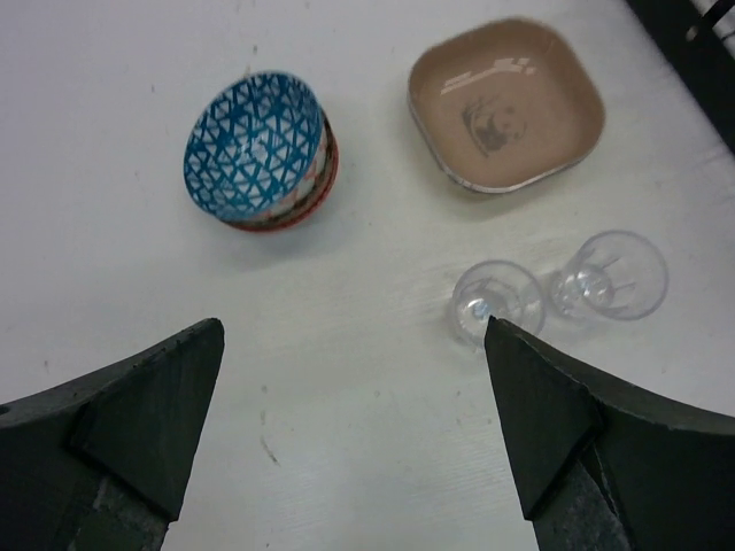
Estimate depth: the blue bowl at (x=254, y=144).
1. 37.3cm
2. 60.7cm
1
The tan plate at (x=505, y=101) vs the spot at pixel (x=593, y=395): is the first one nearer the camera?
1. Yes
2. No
2
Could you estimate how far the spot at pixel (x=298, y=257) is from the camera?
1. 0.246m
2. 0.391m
2
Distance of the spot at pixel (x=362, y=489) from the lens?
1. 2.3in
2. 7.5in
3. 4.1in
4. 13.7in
4
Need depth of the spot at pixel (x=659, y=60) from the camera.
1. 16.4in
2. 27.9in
1
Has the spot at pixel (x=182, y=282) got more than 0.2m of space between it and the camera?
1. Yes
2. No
1
